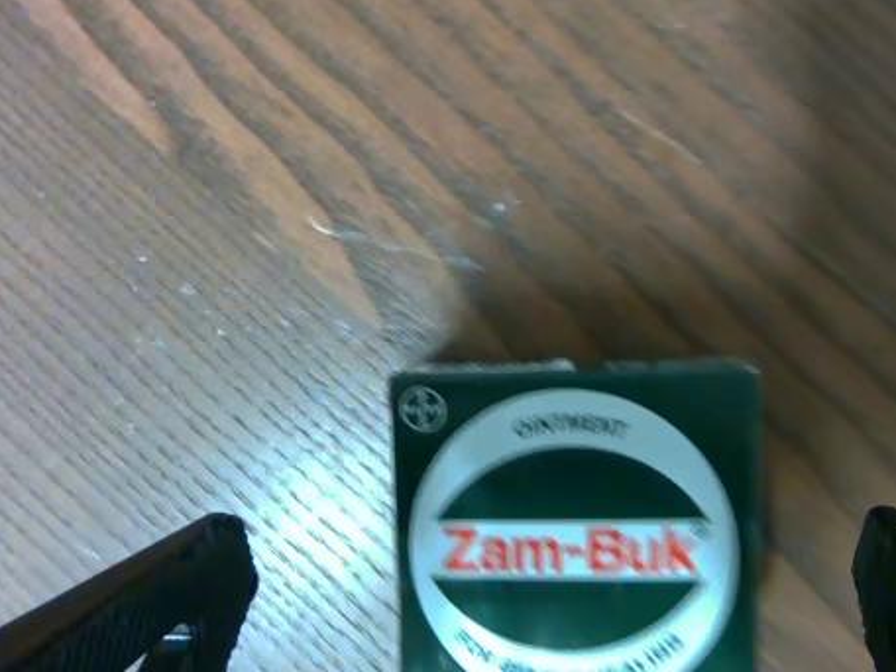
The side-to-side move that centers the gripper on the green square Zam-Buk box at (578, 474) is 0.8 cm to the right.
